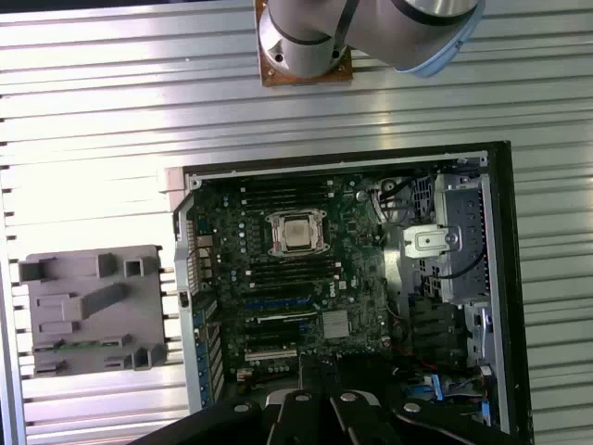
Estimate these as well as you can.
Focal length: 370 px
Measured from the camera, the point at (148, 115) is 23.2 in away.
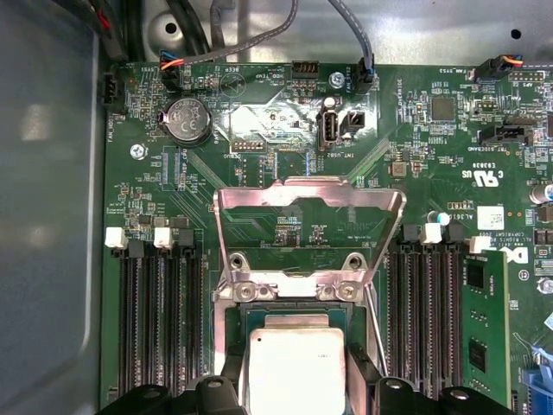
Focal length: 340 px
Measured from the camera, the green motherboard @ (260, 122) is 6.4 in away.
